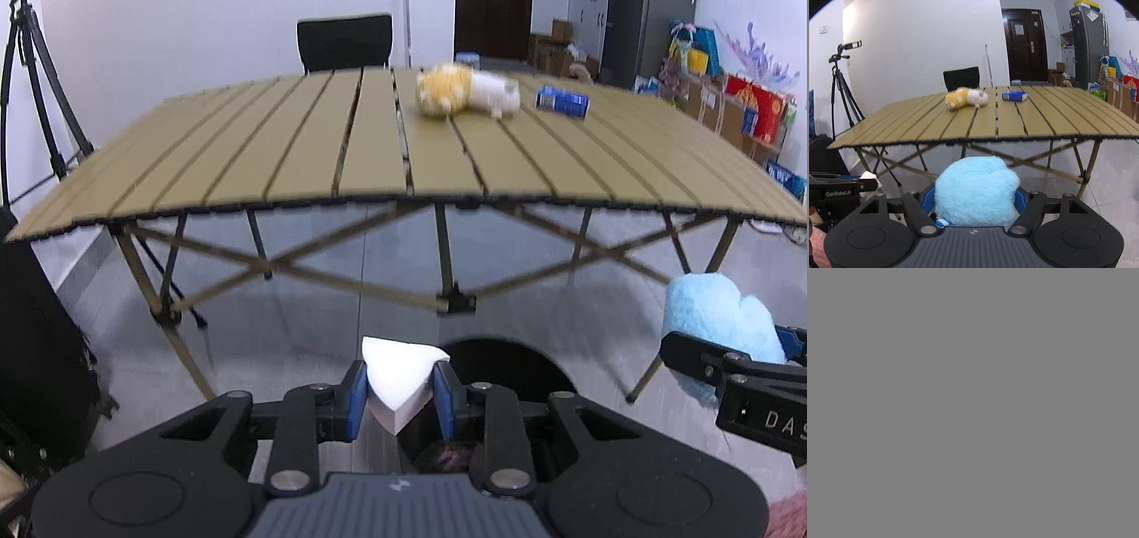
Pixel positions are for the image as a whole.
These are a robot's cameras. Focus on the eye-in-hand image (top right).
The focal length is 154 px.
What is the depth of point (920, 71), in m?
1.794
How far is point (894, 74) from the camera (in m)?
1.838
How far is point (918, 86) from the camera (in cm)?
191.0
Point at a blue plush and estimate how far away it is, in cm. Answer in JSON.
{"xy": [976, 189], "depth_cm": 10.7}
